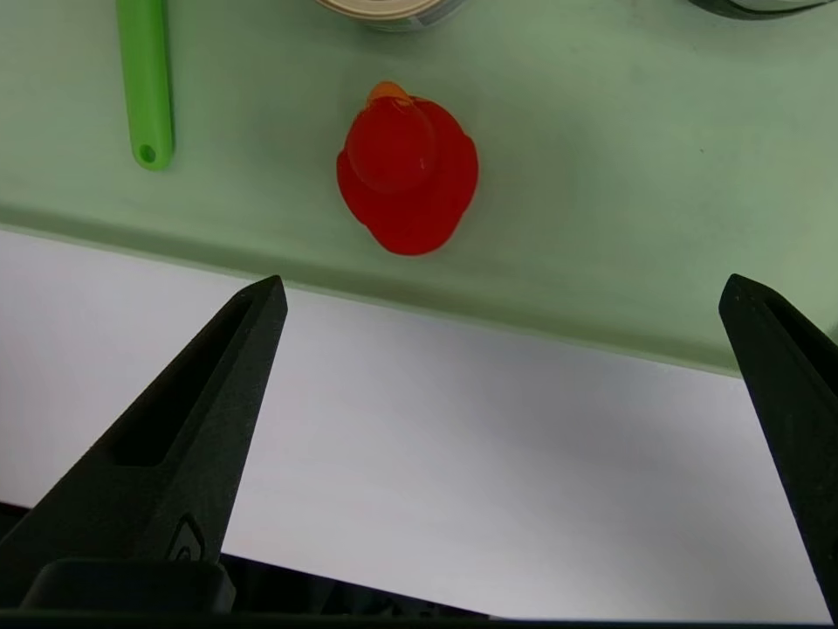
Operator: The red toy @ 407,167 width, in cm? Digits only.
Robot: 4.2
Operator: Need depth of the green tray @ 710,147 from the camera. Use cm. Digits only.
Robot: 18.5
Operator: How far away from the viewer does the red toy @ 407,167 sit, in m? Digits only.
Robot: 0.160
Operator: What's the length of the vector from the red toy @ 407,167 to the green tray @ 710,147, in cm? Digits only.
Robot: 10.1
